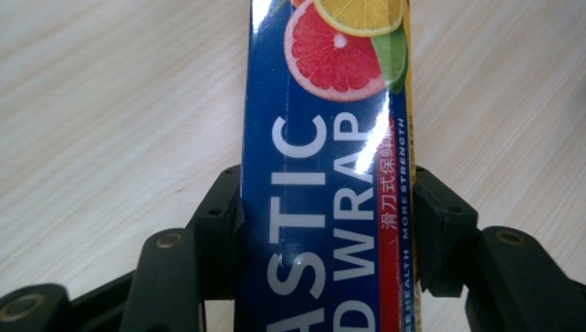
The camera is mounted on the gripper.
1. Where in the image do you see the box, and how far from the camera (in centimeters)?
(325, 172), 8.2 cm
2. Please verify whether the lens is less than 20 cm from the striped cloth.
Not in frame.
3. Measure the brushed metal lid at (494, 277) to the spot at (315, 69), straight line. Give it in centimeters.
Not in view.
